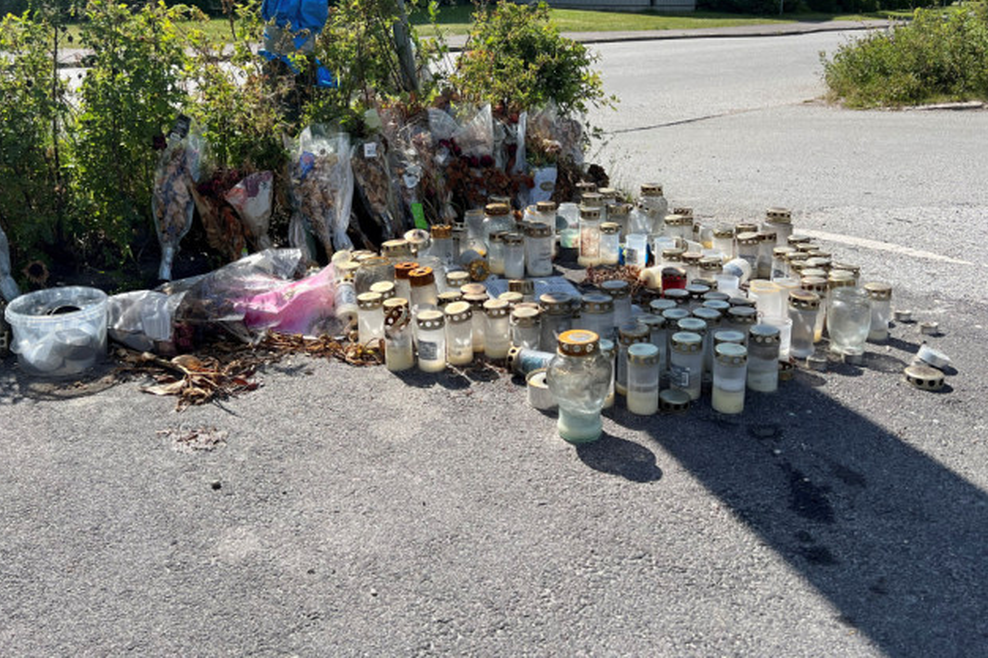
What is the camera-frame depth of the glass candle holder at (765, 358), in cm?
352.5
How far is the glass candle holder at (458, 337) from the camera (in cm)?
385.9
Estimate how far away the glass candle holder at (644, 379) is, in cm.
336.7
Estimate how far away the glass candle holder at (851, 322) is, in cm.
394.7
